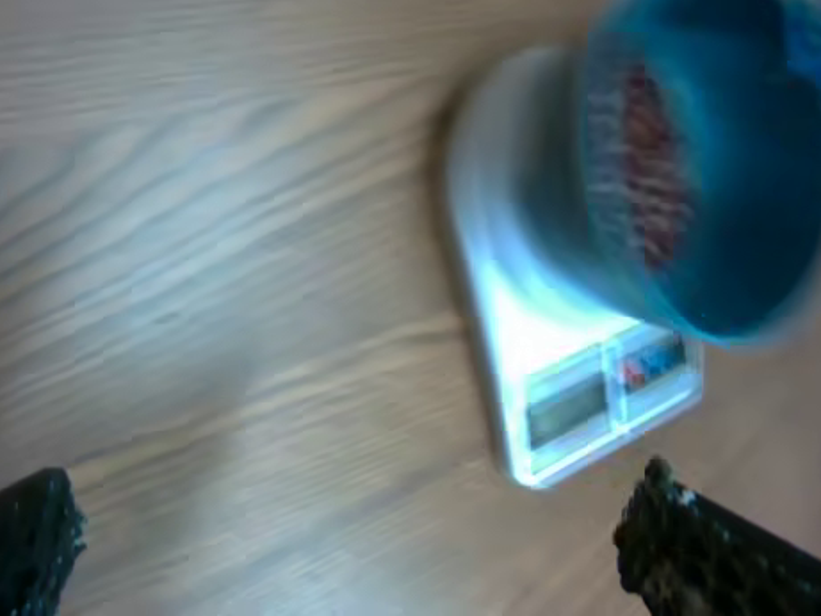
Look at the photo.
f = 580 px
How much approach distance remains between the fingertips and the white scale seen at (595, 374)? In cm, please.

about 19.5 cm

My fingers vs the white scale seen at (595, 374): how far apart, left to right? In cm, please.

right: 12.8 cm

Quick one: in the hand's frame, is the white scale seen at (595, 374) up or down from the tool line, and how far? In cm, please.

down: 10.5 cm

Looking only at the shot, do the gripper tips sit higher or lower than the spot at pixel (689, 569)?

higher

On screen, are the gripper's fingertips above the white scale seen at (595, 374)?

no

